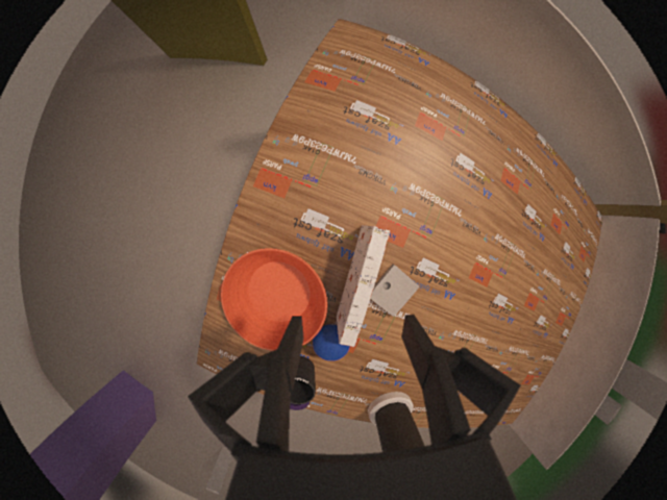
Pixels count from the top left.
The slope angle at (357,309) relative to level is 1°.
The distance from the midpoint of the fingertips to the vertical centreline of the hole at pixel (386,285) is 7.9 cm.
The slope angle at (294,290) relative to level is 0°.
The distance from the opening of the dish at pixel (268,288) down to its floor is 4.8 cm.
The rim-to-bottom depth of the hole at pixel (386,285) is 0.8 cm.
